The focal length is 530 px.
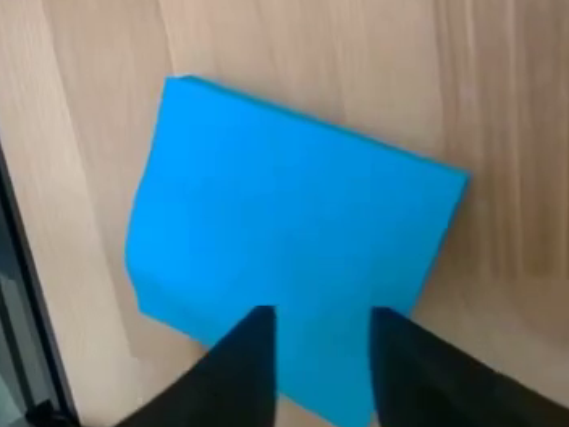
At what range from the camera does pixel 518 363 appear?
110 mm

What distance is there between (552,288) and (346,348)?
0.046 meters

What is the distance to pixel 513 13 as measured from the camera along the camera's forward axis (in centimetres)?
9.6

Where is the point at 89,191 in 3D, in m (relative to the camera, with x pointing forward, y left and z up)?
(0.171, 0.065, 0.007)

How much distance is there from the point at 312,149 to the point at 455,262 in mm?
39

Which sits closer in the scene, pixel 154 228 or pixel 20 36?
pixel 154 228

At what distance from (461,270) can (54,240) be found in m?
0.145

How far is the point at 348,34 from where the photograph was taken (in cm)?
11.3

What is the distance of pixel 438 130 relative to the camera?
10.8cm

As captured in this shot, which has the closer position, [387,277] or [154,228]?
[387,277]

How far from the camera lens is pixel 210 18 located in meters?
0.130

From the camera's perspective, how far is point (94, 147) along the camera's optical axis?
16.4 centimetres

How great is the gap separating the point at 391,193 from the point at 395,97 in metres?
0.020

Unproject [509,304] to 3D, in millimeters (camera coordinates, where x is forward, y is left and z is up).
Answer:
(108, -47, -19)

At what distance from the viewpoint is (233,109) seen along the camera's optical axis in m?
0.123

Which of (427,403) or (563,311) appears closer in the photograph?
(427,403)

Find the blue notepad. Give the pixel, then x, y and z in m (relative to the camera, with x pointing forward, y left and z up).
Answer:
(291, 241), at (0.122, -0.002, -0.007)

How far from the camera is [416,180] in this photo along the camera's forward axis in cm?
10.5
